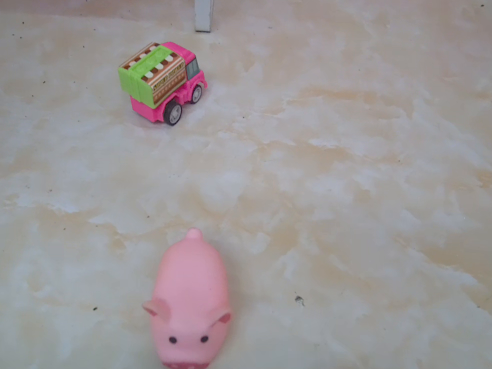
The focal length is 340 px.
Q: Please check if the pig's width goes beyond 0.07 m.
A: no
Q: What distance separates the pig at [191, 304] from the counter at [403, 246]? I need it in metres.
A: 0.112
